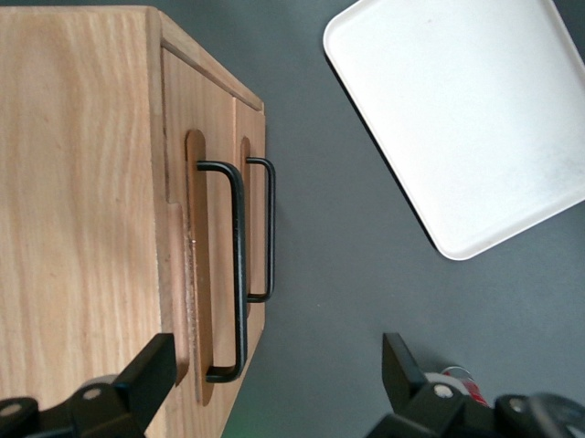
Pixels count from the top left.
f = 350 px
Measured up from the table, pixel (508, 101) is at 0 mm.
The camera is 518 mm above the table.
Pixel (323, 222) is 0 mm above the table.
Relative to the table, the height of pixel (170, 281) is 319 mm.
